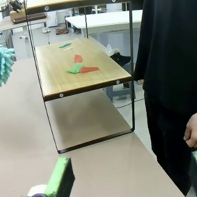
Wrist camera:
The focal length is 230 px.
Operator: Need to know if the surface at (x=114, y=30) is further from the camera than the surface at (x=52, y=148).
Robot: yes
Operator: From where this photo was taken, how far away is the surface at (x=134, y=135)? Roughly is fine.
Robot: 0.57 meters
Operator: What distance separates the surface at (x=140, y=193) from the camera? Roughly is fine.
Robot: 0.41 meters
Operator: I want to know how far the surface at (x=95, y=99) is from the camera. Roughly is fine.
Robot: 0.75 meters
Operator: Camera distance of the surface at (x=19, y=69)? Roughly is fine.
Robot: 1.06 meters
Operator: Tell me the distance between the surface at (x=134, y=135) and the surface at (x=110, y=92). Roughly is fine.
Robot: 1.85 meters
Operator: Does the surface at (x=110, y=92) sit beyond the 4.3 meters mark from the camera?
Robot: no
